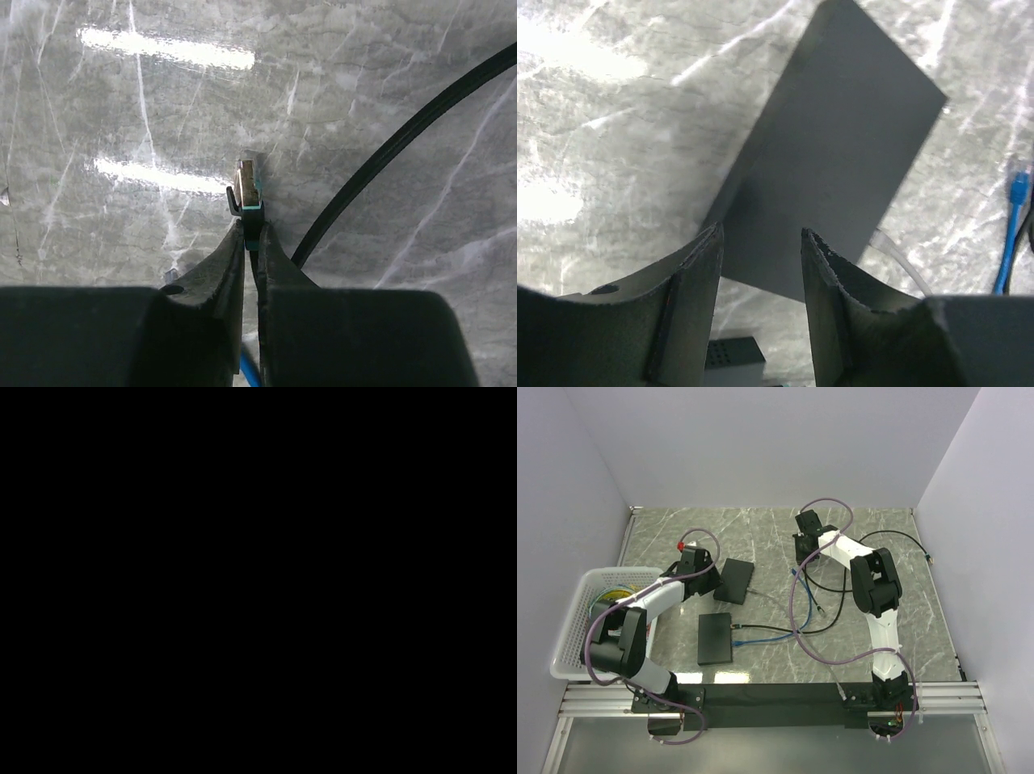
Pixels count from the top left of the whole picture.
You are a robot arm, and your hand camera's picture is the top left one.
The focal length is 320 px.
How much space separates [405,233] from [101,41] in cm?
15.5

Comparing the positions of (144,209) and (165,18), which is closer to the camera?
(165,18)

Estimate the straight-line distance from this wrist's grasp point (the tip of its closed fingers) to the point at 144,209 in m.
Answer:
0.055

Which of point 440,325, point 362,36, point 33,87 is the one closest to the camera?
point 440,325

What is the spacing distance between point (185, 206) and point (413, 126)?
0.106 m

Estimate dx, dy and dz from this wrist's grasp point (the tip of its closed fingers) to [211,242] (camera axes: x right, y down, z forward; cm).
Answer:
(-2.1, 0.7, 0.9)

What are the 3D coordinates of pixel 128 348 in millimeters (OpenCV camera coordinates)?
(-13, 15, 30)

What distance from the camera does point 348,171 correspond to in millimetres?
137

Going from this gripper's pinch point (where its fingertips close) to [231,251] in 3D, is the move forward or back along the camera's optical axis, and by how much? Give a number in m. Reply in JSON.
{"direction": "back", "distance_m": 0.043}

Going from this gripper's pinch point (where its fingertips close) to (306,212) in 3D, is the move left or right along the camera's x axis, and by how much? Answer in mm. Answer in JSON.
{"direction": "right", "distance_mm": 25}

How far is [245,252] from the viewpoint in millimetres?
106

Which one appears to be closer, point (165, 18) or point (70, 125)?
point (165, 18)

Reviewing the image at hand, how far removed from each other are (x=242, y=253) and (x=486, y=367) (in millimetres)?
154

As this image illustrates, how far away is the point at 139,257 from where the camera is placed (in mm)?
168

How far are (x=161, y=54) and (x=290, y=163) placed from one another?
0.229 feet

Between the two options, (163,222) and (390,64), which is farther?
(163,222)

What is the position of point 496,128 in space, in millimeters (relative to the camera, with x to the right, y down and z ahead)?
(91, -25, 123)

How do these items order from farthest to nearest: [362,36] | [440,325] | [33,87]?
[33,87] → [362,36] → [440,325]

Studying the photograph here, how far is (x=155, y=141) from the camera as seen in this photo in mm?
143

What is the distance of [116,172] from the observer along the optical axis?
0.151m

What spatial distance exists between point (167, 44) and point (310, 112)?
2.52 inches

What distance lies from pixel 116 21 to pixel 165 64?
2.5 centimetres

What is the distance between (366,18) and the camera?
11.6 cm

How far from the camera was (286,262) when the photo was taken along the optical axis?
96 mm

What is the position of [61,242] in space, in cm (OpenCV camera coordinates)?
(-11.0, 2.7, 17.1)

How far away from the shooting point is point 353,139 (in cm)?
13.2

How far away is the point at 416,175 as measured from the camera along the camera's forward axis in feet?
0.439
